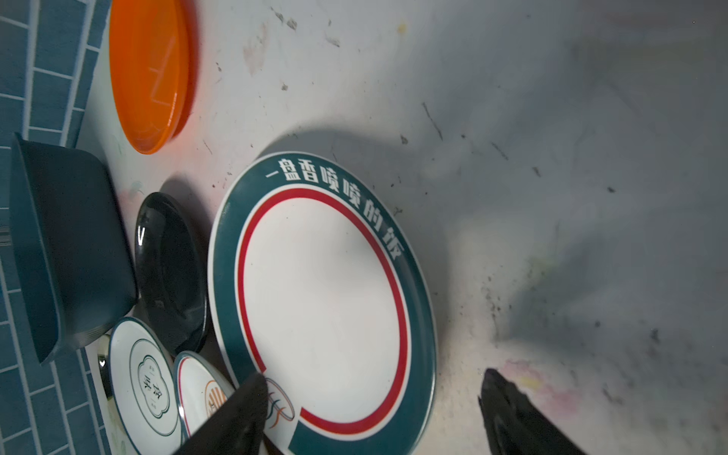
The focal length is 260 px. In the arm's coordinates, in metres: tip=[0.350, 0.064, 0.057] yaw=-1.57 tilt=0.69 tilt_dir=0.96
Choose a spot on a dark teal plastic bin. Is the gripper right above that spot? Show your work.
Dark teal plastic bin: at (66, 231)
Where the gripper would land: (405, 347)
Offset right in the picture ≈ -0.403 m
Offset up in the picture ≈ 0.040 m
Picture right, in the arm's axes = (cos(yaw), sin(yaw)) = (cos(-1.57), sin(-1.57)) = (0.001, -1.000)
Picture up, in the arm's axes = (-sin(yaw), cos(yaw)) = (1.000, 0.001)
Move = offset right * picture right + offset up * picture up = -0.403 * (0.001, -1.000) + 0.040 * (1.000, 0.001) = (0.040, 0.403) m
Target = tip + move = (0.350, 0.064) + (0.040, 0.403) = (0.390, 0.467) m
Length of the move = sqrt(0.040^2 + 0.403^2) = 0.405 m
Lined up (within 0.02 m)? 0.405 >= 0.02, so no
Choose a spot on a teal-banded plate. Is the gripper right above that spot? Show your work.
Teal-banded plate: at (319, 297)
Where the gripper would land: (405, 347)
Offset right in the picture ≈ -0.060 m
Offset up in the picture ≈ 0.010 m
Picture right, in the arm's axes = (cos(yaw), sin(yaw)) = (cos(-1.57), sin(-1.57)) = (0.001, -1.000)
Picture up, in the arm's axes = (-sin(yaw), cos(yaw)) = (1.000, 0.001)
Move = offset right * picture right + offset up * picture up = -0.060 * (0.001, -1.000) + 0.010 * (1.000, 0.001) = (0.010, 0.060) m
Target = tip + move = (0.350, 0.064) + (0.010, 0.060) = (0.360, 0.124) m
Length of the move = sqrt(0.010^2 + 0.060^2) = 0.061 m
Lined up (within 0.02 m)? 0.061 >= 0.02, so no
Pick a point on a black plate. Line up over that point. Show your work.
Black plate: at (168, 258)
Where the gripper would land: (405, 347)
Offset right in the picture ≈ -0.269 m
Offset up in the picture ≈ 0.015 m
Picture right, in the arm's axes = (cos(yaw), sin(yaw)) = (cos(-1.57), sin(-1.57)) = (0.001, -1.000)
Picture up, in the arm's axes = (-sin(yaw), cos(yaw)) = (1.000, 0.001)
Move = offset right * picture right + offset up * picture up = -0.269 * (0.001, -1.000) + 0.015 * (1.000, 0.001) = (0.015, 0.269) m
Target = tip + move = (0.350, 0.064) + (0.015, 0.269) = (0.365, 0.333) m
Length of the move = sqrt(0.015^2 + 0.269^2) = 0.269 m
Lined up before moving (within 0.02 m)? 0.269 >= 0.02, so no
